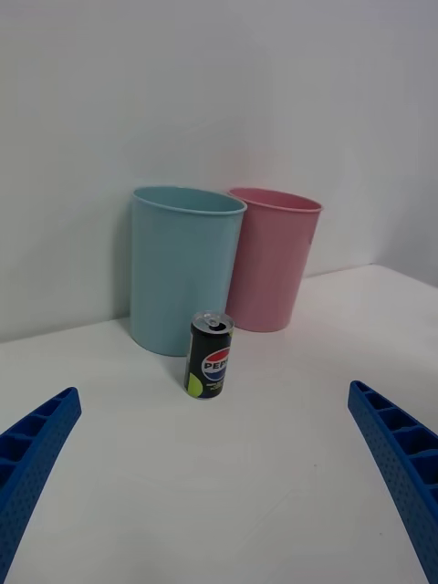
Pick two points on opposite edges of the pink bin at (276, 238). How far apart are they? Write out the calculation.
Actual size ≈ 26.4 cm
Opposite edges: (271, 331), (276, 191)
Apparent size = sqrt((276 - 271)^2 + (331 - 191)^2) = 140 px
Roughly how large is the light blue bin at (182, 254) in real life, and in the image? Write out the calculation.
Actual size ≈ 26.5 cm
Opposite edges: (170, 354), (191, 189)
Apparent size = sqrt((191 - 170)^2 + (354 - 189)^2) = 166 px
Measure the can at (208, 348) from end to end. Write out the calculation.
Actual size ≈ 11.1 cm
Opposite edges: (200, 398), (214, 313)
Apparent size = sqrt((214 - 200)^2 + (398 - 313)^2) = 86 px
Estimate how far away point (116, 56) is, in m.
0.456
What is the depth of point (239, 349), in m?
0.578
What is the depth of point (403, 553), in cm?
30.2
